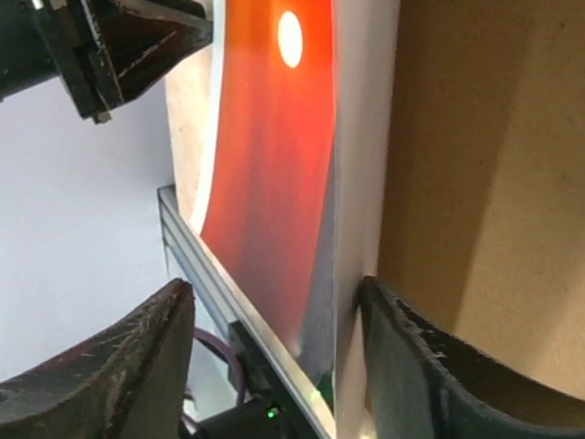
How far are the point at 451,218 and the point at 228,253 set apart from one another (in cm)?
23.5

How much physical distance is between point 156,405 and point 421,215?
0.485ft

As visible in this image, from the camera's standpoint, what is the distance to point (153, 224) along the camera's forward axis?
26.15 inches

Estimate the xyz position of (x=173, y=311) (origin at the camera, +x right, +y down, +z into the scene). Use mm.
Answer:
(-24, 19, 117)

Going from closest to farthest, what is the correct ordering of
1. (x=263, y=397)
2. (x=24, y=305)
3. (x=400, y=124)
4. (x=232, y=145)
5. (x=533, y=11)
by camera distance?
(x=533, y=11) < (x=400, y=124) < (x=232, y=145) < (x=263, y=397) < (x=24, y=305)

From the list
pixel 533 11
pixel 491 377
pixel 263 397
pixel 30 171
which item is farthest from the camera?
pixel 30 171

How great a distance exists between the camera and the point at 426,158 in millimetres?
212

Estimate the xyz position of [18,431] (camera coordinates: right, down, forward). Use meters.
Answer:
(-0.025, 0.019, 0.051)

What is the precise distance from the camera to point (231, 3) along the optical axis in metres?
0.327

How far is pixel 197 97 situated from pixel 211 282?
18.8 cm

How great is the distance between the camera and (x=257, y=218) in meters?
0.367

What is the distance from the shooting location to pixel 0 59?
0.276 metres

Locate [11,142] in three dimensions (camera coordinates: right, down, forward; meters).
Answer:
(-0.268, -0.073, 0.533)

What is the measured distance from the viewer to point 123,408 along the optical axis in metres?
0.082

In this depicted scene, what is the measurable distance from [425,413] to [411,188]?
0.499 ft

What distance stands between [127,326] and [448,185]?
0.446 feet

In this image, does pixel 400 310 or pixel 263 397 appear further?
pixel 263 397

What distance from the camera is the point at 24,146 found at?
0.540 meters

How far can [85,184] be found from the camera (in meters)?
0.594

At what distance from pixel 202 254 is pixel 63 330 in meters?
0.252

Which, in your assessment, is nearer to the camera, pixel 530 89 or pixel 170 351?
pixel 170 351

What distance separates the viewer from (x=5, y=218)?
0.569 meters

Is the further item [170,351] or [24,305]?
[24,305]
